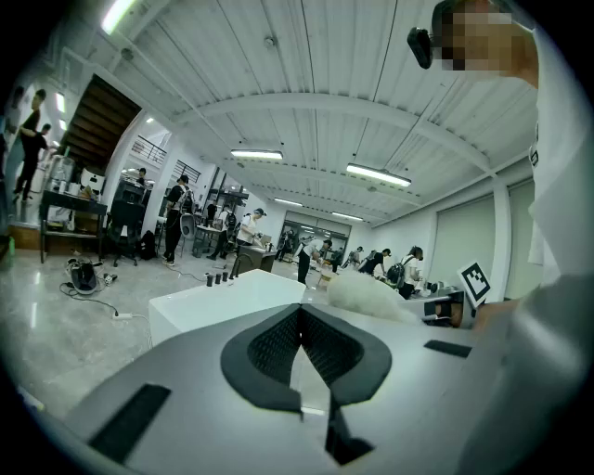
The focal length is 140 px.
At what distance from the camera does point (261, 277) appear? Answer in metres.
1.83
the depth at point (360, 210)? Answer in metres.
4.66
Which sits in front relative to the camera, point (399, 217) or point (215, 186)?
point (399, 217)
